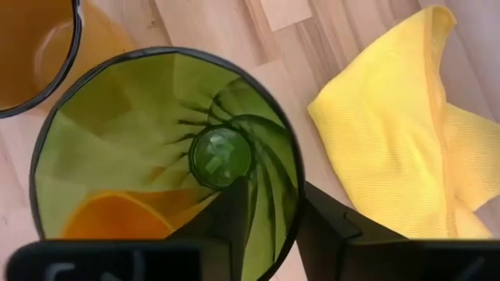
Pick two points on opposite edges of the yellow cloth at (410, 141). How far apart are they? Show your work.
True size: about 12.4 cm
Opposite edges: (337, 172), (475, 115)
Apparent size = sqrt((475 - 337)^2 + (172 - 115)^2) = 149 px
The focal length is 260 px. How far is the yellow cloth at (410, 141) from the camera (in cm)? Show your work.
Depth = focal length * true size / apparent size = 260 * 12.4 / 149 = 21.6 cm
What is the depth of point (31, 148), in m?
0.242
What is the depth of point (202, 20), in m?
0.241
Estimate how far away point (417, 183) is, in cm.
20.1
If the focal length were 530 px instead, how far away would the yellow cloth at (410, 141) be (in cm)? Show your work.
Depth = focal length * true size / apparent size = 530 * 12.4 / 149 = 44.1 cm
